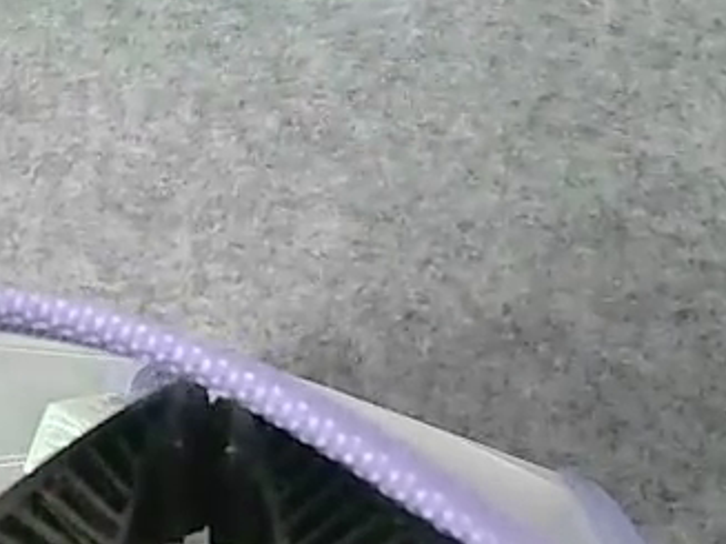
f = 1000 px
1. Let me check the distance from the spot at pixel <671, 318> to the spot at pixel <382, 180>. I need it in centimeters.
10.0
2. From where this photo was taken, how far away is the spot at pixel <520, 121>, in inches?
13.1
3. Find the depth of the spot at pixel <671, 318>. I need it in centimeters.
29.8
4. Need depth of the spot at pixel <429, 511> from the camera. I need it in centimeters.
9.8
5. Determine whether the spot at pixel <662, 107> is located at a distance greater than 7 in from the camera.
Yes
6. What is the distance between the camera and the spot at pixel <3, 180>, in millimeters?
362
